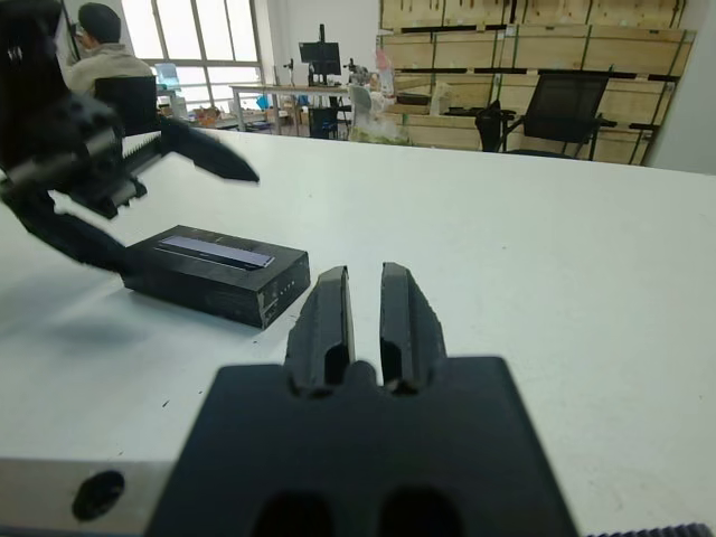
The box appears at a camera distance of 19.1 centimetres.
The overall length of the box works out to 11.0 centimetres.
